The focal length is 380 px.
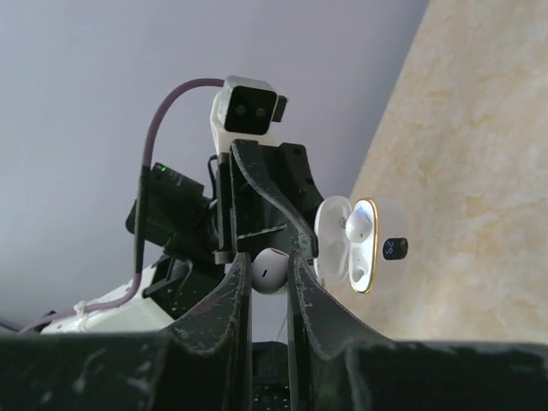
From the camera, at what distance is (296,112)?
0.735m

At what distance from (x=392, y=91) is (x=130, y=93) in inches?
19.89

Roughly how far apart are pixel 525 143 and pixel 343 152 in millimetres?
418

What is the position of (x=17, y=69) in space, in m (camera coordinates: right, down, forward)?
(-0.440, -0.233, 0.649)

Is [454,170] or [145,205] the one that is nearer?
[145,205]

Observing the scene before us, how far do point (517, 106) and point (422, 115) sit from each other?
182 millimetres

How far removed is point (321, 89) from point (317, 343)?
0.716 metres

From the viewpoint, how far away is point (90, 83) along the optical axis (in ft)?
2.202

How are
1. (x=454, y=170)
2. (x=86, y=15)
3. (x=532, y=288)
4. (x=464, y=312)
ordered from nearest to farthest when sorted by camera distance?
(x=532, y=288)
(x=464, y=312)
(x=454, y=170)
(x=86, y=15)

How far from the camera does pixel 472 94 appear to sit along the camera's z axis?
47.0cm

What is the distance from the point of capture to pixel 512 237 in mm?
348

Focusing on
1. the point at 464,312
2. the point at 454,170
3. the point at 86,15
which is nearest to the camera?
the point at 464,312

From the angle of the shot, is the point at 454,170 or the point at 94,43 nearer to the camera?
the point at 454,170

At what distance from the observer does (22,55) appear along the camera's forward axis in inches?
25.39

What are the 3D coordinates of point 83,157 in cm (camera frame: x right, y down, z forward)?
(-35.3, -9.0, 70.0)

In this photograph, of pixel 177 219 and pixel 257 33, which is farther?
pixel 257 33

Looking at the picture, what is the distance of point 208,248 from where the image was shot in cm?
36.6

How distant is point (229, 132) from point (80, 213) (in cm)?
53.3

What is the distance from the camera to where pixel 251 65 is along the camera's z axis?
702mm

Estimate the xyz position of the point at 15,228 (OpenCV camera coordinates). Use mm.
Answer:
(-490, 44, 715)

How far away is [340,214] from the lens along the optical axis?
0.699 feet

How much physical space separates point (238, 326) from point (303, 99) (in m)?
0.694

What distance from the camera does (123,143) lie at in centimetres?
70.4
